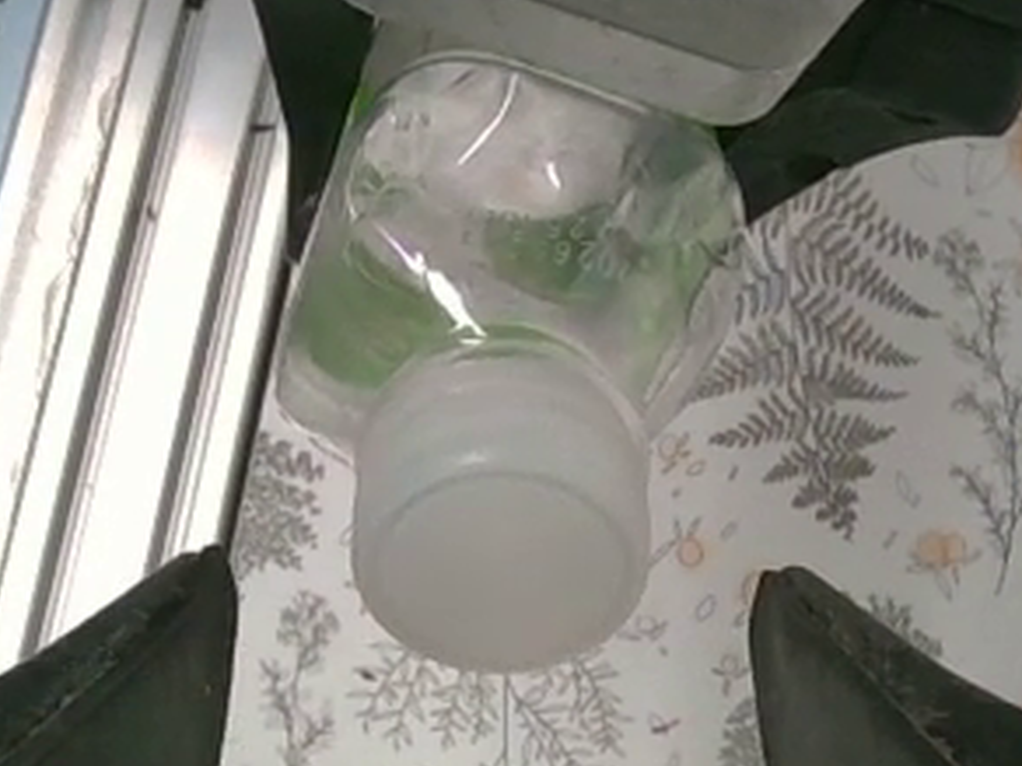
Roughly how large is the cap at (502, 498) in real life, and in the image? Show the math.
Physical size ≈ 3.6 cm
Edges: (502, 351), (502, 669)
Apparent size = 669 - 351 = 318 px
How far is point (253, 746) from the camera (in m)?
0.40
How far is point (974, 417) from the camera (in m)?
0.45
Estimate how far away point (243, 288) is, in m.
0.43
